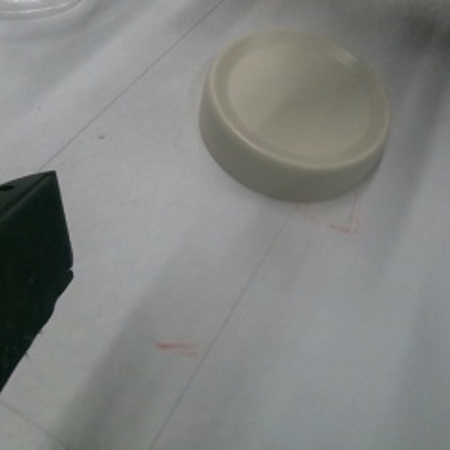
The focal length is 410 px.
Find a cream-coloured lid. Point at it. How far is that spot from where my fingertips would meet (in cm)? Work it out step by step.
Where the fingertips would meet: pixel (265, 207), depth ≈ 10.8 cm
Cream-coloured lid: pixel (295, 113), depth ≈ 16.9 cm
Ahead = object depth - fingertip depth = 16.9 - 10.8 = 6.1 cm
Right of the fingertips ≈ 1.5 cm
Down from the fingertips ≈ -4.2 cm
Total distance = sqrt(ahead^2 + right^2 + down^2) = sqrt(6.1^2 + 1.5^2 + (-4.2)^2) = 7.6 cm
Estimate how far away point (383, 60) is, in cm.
22.3
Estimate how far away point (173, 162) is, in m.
0.170
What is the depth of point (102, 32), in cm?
19.6
